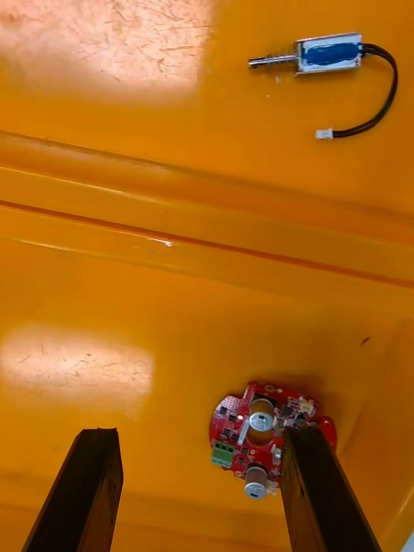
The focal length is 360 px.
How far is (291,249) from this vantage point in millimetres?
154

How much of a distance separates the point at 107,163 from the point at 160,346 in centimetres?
12.4

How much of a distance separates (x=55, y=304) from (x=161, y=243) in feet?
0.399

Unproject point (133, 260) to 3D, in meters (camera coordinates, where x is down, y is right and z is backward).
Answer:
(-0.007, -0.032, -0.158)

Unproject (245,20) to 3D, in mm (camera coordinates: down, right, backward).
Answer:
(-127, 19, -176)

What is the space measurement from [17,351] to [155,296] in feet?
0.362

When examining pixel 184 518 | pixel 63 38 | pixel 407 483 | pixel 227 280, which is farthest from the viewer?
pixel 184 518

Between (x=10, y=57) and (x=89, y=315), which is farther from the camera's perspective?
(x=89, y=315)

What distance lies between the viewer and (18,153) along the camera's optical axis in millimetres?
188

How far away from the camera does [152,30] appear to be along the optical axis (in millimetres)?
179

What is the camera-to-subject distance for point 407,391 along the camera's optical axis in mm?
224

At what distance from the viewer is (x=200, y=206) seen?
148mm

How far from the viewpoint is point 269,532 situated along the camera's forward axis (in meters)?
0.320

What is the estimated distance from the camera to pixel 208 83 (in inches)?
7.39

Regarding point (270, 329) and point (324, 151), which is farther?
point (270, 329)

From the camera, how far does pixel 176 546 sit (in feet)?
1.049

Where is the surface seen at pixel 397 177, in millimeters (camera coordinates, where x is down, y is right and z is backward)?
(-56, 108, -204)

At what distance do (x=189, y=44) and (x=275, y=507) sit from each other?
34.4 cm

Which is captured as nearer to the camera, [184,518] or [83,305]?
[83,305]

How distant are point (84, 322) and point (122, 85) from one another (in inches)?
5.84

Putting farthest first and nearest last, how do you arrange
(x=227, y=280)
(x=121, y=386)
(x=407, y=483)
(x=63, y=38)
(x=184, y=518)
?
(x=184, y=518) > (x=121, y=386) > (x=407, y=483) > (x=63, y=38) > (x=227, y=280)

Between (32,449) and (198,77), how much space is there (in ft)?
0.974

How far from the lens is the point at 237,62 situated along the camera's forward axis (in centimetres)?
18.3
